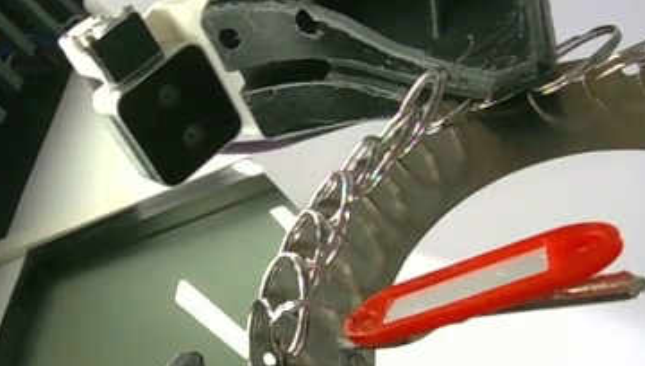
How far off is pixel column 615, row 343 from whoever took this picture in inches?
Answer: About 33 inches.
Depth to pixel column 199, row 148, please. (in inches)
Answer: Maybe 12 inches.
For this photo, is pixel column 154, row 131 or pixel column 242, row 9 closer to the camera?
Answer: Looks like pixel column 242, row 9.
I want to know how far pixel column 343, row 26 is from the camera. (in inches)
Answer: About 9 inches.
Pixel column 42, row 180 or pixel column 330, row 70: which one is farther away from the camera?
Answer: pixel column 42, row 180
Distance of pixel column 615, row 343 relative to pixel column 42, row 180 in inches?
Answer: I'd say 65 inches.
